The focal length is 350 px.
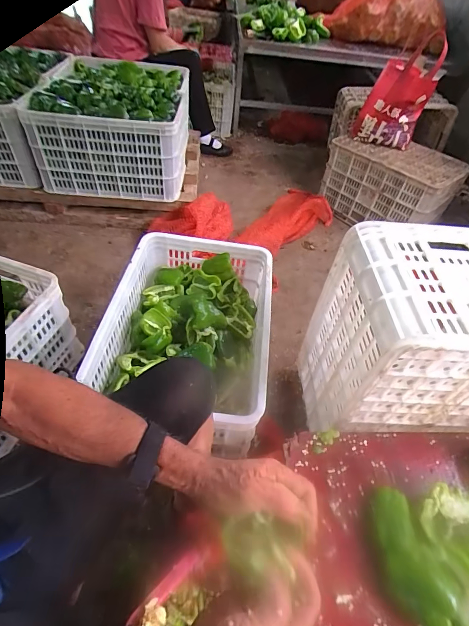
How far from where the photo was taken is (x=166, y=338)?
2.635 ft

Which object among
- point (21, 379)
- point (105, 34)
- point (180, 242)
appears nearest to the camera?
point (21, 379)

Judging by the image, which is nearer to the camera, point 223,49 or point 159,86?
point 159,86

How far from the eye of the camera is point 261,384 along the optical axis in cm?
67.4

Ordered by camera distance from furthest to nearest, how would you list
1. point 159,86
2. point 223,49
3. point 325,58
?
point 223,49, point 325,58, point 159,86

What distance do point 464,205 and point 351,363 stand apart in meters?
1.500

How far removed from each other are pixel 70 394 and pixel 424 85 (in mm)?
1537

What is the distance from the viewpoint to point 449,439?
2.114ft

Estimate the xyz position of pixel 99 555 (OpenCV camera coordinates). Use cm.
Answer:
(-25.5, 45.8, 65.8)

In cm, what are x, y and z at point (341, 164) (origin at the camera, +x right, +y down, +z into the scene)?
(45.8, -63.3, 149.1)

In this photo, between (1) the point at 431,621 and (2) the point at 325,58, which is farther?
(2) the point at 325,58

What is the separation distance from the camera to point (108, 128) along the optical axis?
103.9 cm

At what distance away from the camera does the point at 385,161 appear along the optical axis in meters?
1.386

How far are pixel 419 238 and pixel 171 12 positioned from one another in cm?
229.3

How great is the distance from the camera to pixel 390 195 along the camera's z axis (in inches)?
54.19

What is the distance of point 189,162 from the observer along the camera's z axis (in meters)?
1.526

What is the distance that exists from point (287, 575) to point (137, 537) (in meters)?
0.505

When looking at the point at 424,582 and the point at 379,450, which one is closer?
the point at 424,582

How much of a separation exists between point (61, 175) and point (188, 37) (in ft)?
3.093

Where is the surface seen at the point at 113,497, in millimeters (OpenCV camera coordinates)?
(-144, 218, 414)

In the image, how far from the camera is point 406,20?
1.764m

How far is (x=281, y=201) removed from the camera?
1.553 metres

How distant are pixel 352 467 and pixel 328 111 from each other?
1.788 meters
